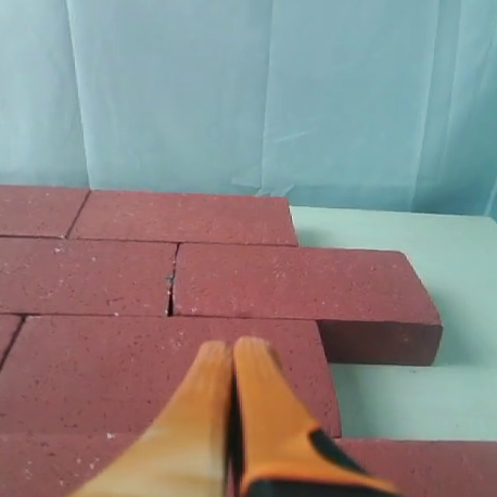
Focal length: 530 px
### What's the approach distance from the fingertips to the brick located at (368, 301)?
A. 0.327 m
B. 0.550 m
A.

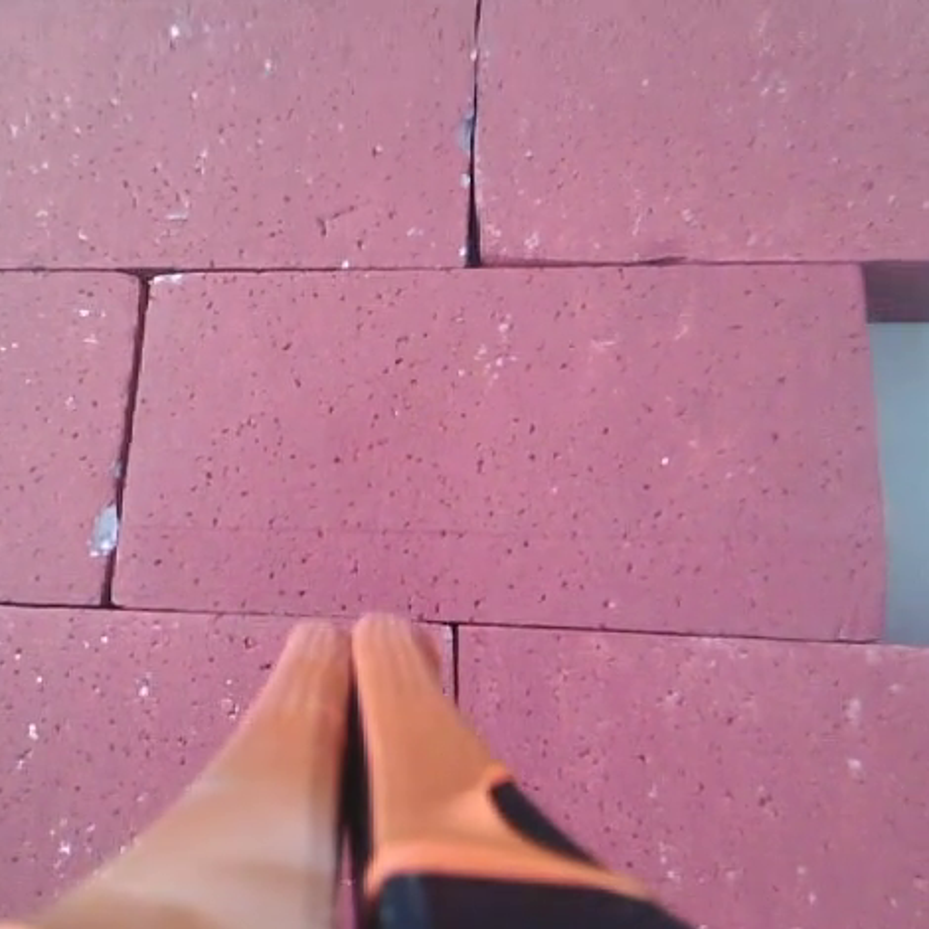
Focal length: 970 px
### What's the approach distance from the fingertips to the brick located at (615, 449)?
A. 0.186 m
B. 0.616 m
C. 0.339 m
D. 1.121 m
A.

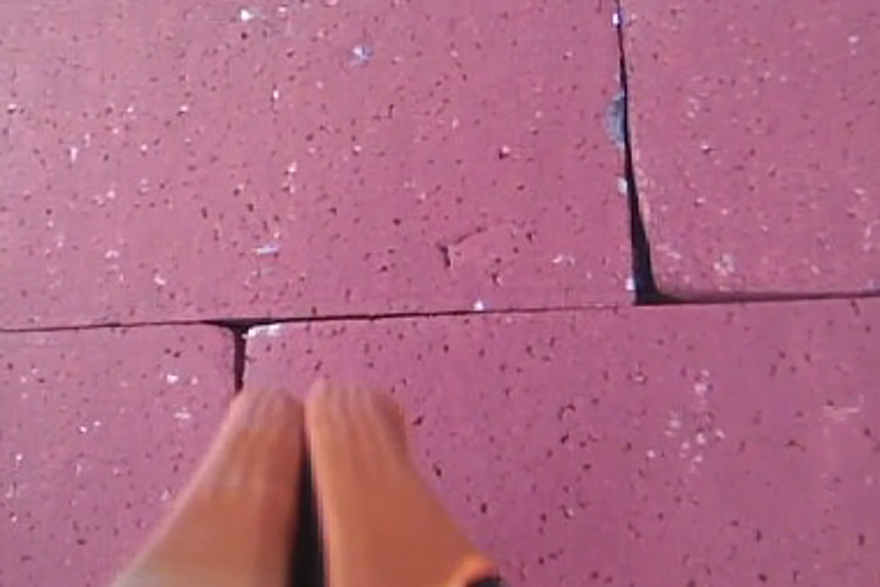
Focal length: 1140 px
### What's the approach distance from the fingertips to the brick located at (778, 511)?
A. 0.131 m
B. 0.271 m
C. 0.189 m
A.

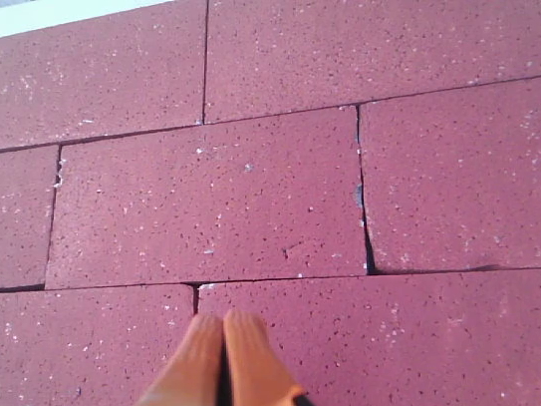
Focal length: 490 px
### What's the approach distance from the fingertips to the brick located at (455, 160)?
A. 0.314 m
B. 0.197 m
B.

